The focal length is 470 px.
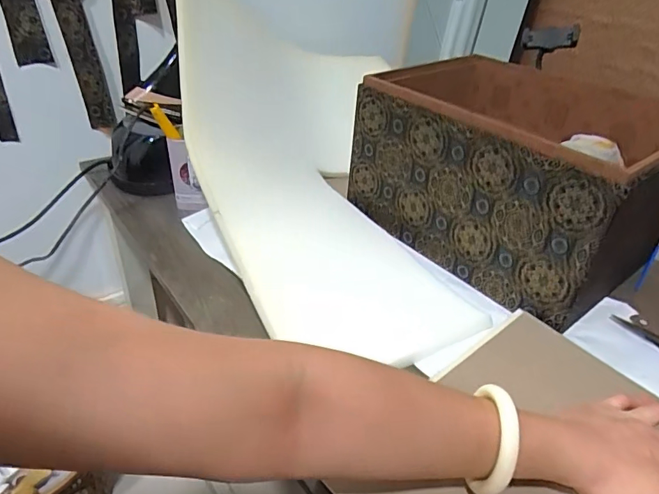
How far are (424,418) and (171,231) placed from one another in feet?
1.59

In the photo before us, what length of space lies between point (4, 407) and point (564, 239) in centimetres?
49.9

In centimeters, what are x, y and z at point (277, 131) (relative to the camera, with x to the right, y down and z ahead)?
(-16.0, -35.1, 143.2)

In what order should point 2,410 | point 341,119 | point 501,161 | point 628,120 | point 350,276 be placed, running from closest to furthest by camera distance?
1. point 2,410
2. point 501,161
3. point 628,120
4. point 350,276
5. point 341,119

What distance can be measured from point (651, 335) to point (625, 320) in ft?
0.10

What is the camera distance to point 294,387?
296mm

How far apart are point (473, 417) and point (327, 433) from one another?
0.11 metres

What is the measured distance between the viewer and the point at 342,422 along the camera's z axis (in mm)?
306

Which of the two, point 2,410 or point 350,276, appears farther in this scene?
point 350,276

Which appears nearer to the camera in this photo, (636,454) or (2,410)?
(2,410)

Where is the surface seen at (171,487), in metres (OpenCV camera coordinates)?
(-0.385, 0.585, 1.133)

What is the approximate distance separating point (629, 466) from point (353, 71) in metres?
0.91

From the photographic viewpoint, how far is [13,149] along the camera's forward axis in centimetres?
75.3

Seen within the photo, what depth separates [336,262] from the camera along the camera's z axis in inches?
33.05

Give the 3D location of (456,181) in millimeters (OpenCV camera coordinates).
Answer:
(156, -80, 585)

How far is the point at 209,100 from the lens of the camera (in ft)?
4.31

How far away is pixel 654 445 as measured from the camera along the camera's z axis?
1.314ft

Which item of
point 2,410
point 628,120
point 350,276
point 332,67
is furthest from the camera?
point 332,67

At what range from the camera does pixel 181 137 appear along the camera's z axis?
65.6cm

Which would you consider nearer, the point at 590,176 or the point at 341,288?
the point at 590,176

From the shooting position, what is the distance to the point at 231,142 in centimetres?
139.4

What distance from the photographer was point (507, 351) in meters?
0.52

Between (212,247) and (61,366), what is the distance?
0.44 meters
